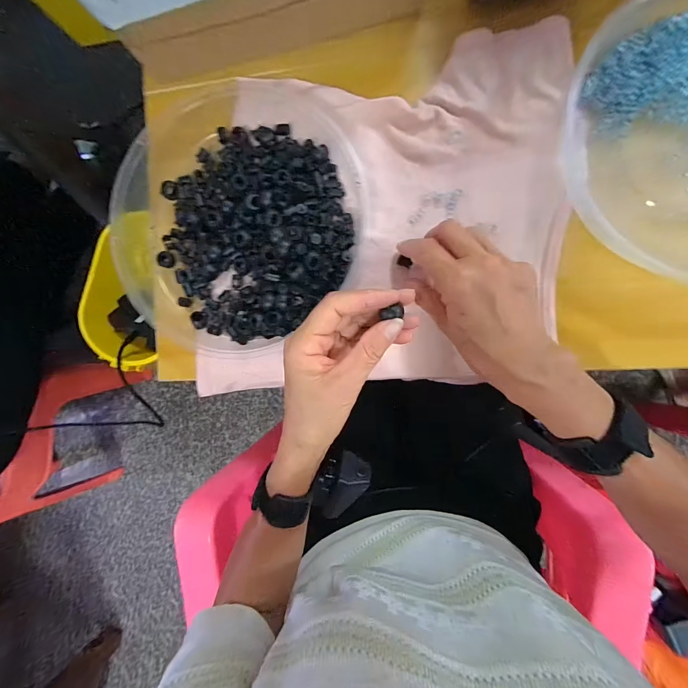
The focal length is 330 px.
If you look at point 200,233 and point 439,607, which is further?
point 200,233

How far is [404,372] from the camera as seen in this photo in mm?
313

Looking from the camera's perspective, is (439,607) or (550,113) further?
(550,113)

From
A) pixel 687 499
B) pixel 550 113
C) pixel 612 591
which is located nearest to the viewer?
pixel 687 499

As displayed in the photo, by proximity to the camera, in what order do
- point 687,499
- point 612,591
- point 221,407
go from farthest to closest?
point 221,407 > point 612,591 > point 687,499

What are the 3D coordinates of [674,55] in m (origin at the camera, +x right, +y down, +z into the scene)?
(0.257, -0.225, 0.255)

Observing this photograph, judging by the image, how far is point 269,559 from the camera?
0.298 meters

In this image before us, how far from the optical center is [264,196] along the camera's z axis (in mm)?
296

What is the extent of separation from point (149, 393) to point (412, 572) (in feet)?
2.862

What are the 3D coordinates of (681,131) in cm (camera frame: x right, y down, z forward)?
(27.2, -17.1, 26.4)

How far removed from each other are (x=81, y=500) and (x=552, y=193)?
127.3 centimetres

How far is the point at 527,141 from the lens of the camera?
28.2cm

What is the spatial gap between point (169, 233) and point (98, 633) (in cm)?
117.7

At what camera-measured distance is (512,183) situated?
28.6 cm

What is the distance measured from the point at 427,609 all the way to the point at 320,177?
36.8cm

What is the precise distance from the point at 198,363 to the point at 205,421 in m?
0.638

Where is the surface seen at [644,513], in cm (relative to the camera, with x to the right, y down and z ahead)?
(21.0, 11.9, 23.0)

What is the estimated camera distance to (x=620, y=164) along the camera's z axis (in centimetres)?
27.2

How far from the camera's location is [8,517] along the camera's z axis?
0.626 meters

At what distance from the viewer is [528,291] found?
22.6 cm

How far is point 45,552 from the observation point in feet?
3.032

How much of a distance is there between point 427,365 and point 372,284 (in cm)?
9.3

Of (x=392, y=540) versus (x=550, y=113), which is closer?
(x=550, y=113)
